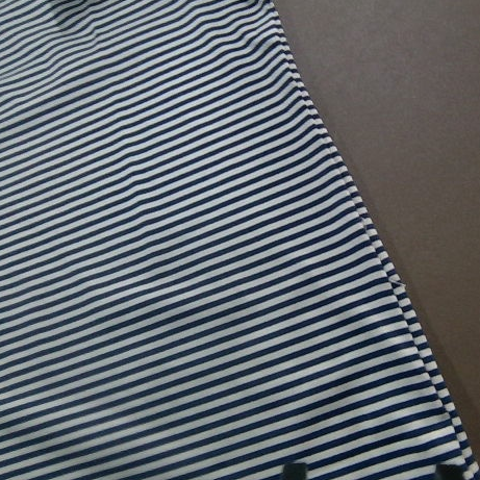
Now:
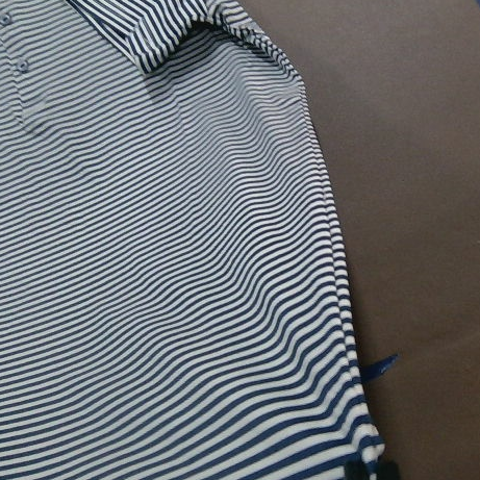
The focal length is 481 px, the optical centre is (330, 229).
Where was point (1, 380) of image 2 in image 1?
out of view
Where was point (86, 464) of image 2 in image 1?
out of view
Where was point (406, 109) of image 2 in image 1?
out of view
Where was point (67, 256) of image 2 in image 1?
out of view
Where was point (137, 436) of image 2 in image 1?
out of view
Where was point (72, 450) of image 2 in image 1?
out of view
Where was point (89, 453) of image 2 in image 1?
out of view
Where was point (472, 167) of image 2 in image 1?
out of view
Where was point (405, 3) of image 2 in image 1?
out of view
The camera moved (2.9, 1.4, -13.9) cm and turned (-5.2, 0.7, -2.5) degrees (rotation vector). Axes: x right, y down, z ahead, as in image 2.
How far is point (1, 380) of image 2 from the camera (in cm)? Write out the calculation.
Match in image 1: out of view, so can't triangulate
Estimated depth: about 35.8 cm
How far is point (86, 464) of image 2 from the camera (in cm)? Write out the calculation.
Match in image 1: out of view, so can't triangulate
Estimated depth: about 32.1 cm
